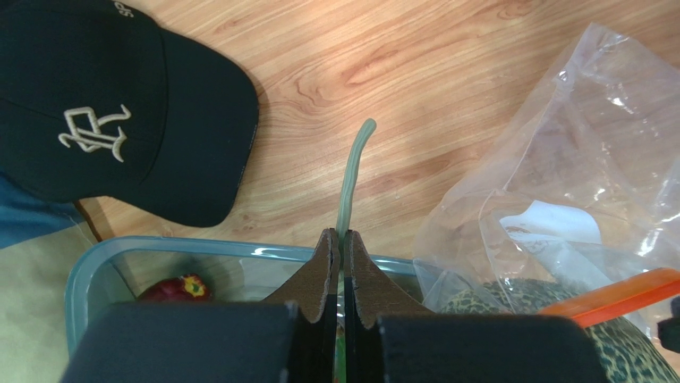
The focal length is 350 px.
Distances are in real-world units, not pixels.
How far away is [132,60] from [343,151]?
184 millimetres

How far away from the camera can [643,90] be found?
0.820 feet

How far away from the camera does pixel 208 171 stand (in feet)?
0.968

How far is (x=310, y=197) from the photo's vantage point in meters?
0.318

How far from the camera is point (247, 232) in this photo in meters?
0.338

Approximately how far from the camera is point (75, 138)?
0.255 metres

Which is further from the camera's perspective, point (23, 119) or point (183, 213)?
point (183, 213)

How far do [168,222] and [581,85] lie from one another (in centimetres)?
38.7

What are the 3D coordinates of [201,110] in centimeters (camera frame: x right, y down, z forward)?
(-12.1, -7.1, 28.9)

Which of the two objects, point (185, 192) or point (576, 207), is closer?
point (576, 207)

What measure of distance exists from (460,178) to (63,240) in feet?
1.215

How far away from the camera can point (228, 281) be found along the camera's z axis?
35.4cm

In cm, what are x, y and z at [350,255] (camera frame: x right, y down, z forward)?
(0.2, 1.9, 11.0)

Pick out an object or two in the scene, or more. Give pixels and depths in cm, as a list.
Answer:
- apple (177, 288): 31.3 cm

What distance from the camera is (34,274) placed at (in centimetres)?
29.4

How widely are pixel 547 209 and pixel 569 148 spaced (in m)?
0.050

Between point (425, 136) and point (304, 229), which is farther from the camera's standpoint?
point (304, 229)

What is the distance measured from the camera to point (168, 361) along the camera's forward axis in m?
0.030
